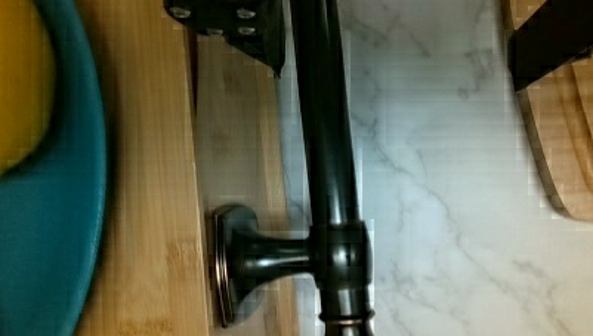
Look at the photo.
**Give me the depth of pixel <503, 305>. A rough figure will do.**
10 in

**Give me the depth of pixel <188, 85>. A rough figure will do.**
7 in

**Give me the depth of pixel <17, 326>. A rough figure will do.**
7 in

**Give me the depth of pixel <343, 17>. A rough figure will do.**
11 in

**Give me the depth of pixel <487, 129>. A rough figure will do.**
10 in

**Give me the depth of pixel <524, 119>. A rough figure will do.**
10 in

